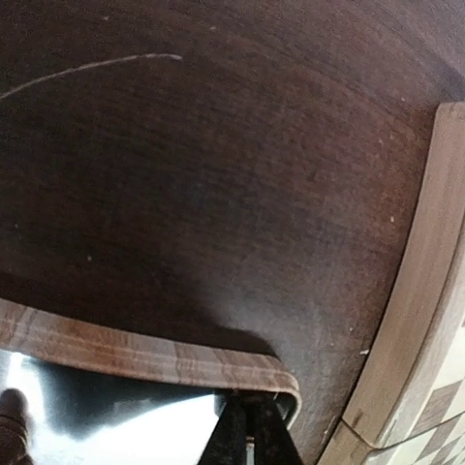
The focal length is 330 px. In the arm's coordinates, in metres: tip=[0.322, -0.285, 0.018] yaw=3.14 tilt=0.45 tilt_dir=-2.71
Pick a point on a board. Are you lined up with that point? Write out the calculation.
Board: at (446, 354)
Going straight down, the gripper lands at: (250, 410)
Gap right in the picture ~ 0.079 m
Gap up in the picture ~ 0.004 m
Picture right, in the arm's axes = (cos(yaw), sin(yaw)) = (cos(3.14), sin(3.14)) = (-1.000, 0.002)
Picture up, in the arm's axes = (-sin(yaw), cos(yaw)) = (-0.002, -1.000)
Move = gap right * picture right + gap up * picture up = 0.079 * (-1.000, 0.002) + 0.004 * (-0.002, -1.000) = (-0.079, -0.004) m
Target = tip + move = (0.322, -0.285) + (-0.079, -0.004) = (0.243, -0.289) m
Distance to move = sqrt((-0.079)**2 + (-0.004)**2) = 0.079 m
Lined up (within 0.02 m)? 0.079 >= 0.02, so no
